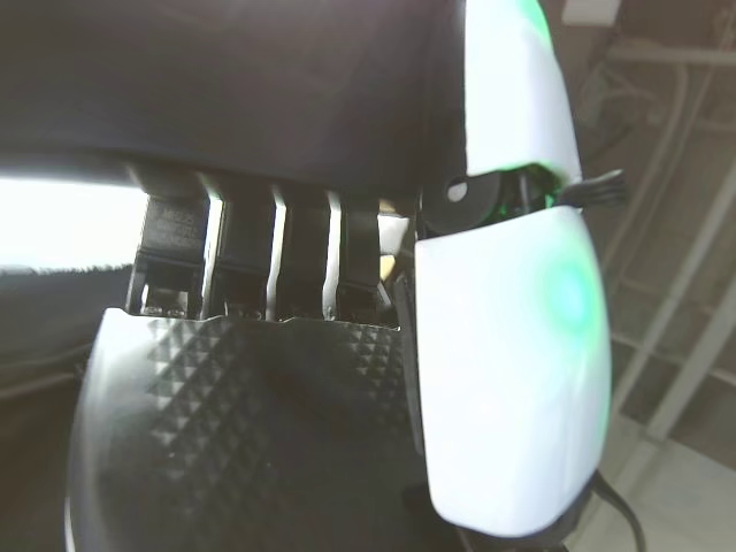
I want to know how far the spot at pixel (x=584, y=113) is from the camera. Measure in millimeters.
Approximately 1893 millimeters.
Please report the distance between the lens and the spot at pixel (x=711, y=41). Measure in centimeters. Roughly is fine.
The spot at pixel (x=711, y=41) sits about 155 centimeters away.
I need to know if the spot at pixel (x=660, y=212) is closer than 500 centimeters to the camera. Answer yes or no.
Yes
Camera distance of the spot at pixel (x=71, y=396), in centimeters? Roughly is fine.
51 centimeters, roughly.
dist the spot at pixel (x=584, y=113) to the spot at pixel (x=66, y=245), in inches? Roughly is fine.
88 inches or so.
